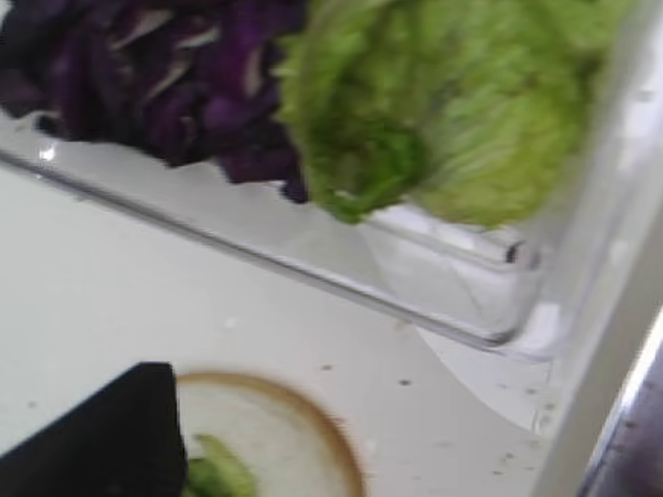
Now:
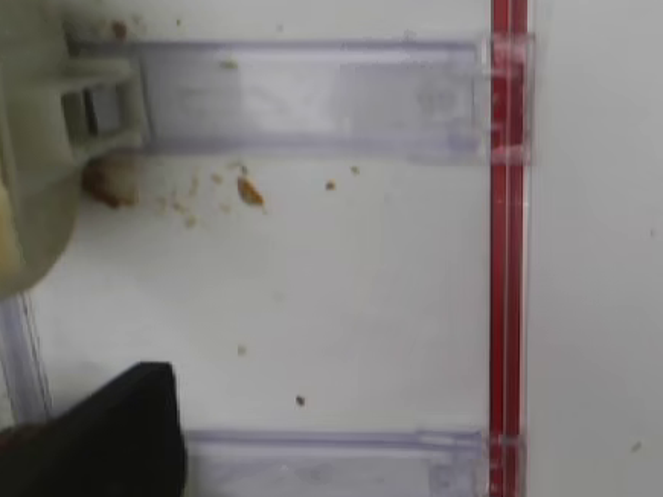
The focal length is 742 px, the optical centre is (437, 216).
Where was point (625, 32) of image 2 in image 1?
out of view
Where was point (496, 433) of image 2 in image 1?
out of view
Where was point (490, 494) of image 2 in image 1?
out of view
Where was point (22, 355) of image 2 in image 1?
out of view
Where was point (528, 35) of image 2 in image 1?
out of view
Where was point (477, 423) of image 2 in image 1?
out of view
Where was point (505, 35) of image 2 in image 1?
out of view
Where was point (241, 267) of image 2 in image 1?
out of view
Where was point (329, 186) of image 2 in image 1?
out of view
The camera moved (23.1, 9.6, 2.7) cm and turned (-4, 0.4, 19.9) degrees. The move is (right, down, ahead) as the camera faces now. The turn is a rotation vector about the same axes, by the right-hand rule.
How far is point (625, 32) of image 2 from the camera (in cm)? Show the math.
In image 1: out of view, so can't triangulate
Depth by eye ≈ 21.0 cm
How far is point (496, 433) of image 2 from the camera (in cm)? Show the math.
In image 1: out of view, so can't triangulate
Depth by eye ≈ 25.4 cm
